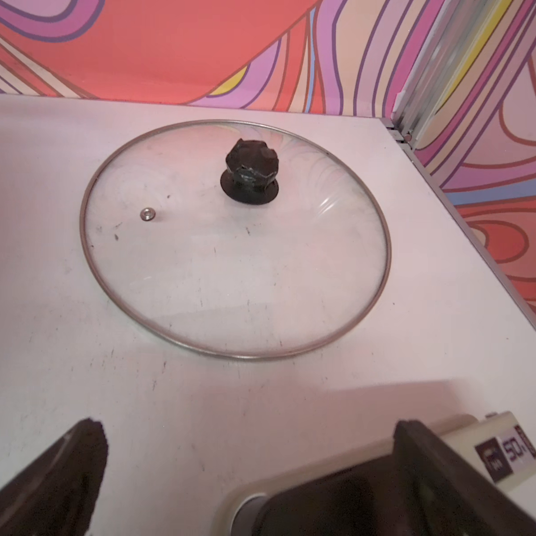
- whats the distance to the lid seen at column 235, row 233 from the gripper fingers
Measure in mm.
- 161 millimeters.
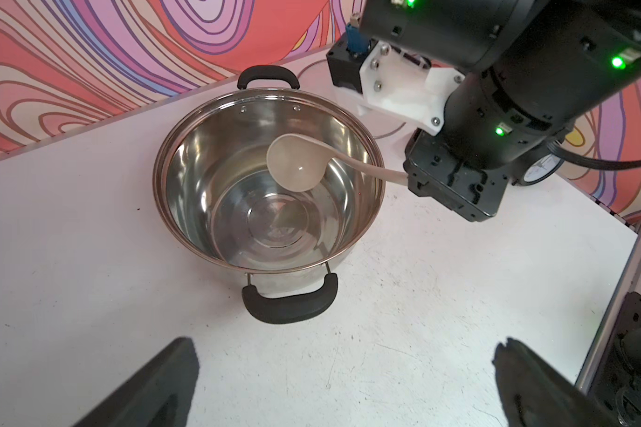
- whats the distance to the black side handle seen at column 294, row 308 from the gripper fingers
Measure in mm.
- 186 millimeters.
